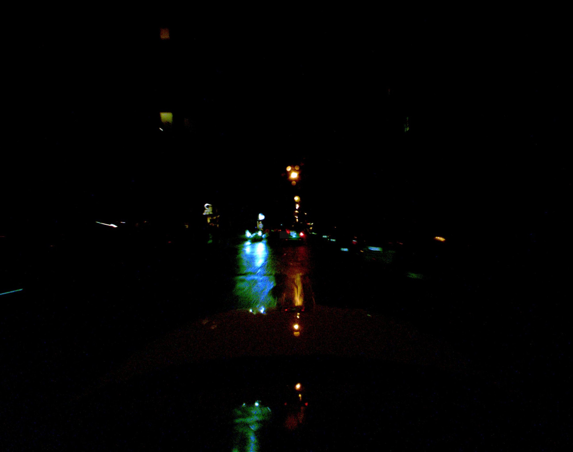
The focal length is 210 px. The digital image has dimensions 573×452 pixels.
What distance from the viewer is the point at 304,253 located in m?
12.6

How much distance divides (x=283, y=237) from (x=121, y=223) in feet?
41.2

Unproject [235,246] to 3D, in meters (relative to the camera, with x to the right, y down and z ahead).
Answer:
(-4.48, 1.74, 17.40)

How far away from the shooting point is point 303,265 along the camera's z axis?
8764mm

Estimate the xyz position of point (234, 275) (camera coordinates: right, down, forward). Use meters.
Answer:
(-1.86, 1.66, 7.10)

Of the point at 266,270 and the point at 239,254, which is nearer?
the point at 266,270

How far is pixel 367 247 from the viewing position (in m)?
7.25

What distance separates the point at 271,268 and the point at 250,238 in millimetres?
17763

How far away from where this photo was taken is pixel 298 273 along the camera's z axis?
7564 mm

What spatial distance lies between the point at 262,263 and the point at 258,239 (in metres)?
16.8

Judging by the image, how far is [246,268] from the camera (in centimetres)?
819

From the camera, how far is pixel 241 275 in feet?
23.7

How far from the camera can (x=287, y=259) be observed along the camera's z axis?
10417 millimetres

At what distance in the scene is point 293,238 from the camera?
1903cm

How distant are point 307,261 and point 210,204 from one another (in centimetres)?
1219

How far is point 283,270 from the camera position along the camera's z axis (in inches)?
307

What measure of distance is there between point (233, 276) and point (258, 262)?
7.67ft

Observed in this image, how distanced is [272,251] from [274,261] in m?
3.85

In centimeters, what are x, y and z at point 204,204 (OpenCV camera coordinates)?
(-745, -179, 1865)
